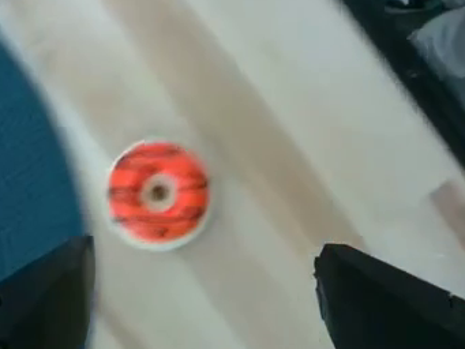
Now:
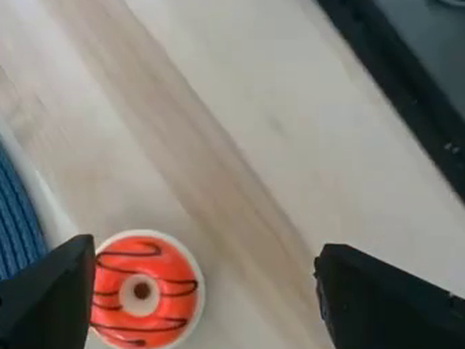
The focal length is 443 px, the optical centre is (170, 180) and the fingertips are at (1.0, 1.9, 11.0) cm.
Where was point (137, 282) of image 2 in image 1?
[155, 184]
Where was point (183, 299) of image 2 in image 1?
[197, 196]
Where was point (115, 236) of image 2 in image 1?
[134, 144]
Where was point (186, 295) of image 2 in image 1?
[199, 193]
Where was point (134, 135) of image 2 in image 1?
[147, 62]
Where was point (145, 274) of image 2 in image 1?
[162, 177]
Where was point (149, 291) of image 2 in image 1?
[166, 192]
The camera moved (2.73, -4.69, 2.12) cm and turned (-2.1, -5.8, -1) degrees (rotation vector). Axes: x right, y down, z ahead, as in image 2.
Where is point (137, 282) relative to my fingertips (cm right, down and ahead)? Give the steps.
Match in image 1: (155, 184)
Lens distortion: small
With the camera's turn undone = (155, 184) rotated by (2.1, 5.8, 1) degrees = (200, 168)
Shift in y = 168 − 282 = -114 px
Pixels from centre = 168 − 180 = -12 px
Depth = (focal length × move down − pixels from centre × move ahead) ÷ shift = (443 × (-4.69) − (-12) × 2.12) ÷ (-114) = (-2077.67 − (-25.44)) ÷ (-114) = -2052.23 ÷ (-114) = 18.0 cm
Right of the camera = (x − centre x) × depth ÷ focal length = (137 − 170) × 18.0 ÷ 443 = -1.3 cm
Down from the camera = (y − centre y) × depth ÷ focal length = (282 − 180) × 18.0 ÷ 443 = 4.1 cm
Offset = (right, down, depth) − fingertips = (-1.3, 4.1, 18.0) − (1.0, 1.9, 11.0) = (-2.3, 2.2, 7.0) cm
Between the fingers? no
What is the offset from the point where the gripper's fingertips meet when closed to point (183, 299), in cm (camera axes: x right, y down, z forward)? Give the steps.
Match in image 1: (197, 196)
Lens distortion: small
With the camera's turn undone = (197, 196) rotated by (2.1, 5.8, 1) degrees = (242, 181)
Shift in y = 181 − 299 = -118 px
Pixels from centre = 181 − 180 = 1 px
Depth = (focal length × move down − pixels from centre × move ahead) ÷ shift = (443 × (-4.69) − 1 × 2.12) ÷ (-118) = (-2077.67 − 2.12) ÷ (-118) = -2079.79 ÷ (-118) = 17.6 cm
Right of the camera = (x − centre x) × depth ÷ focal length = (183 − 170) × 17.6 ÷ 443 = 0.5 cm
Down from the camera = (y − centre y) × depth ÷ focal length = (299 − 180) × 17.6 ÷ 443 = 4.7 cm
Offset = (right, down, depth) − fingertips = (0.5, 4.7, 17.6) − (1.0, 1.9, 11.0) = (-0.5, 2.8, 6.6) cm
Between the fingers? no
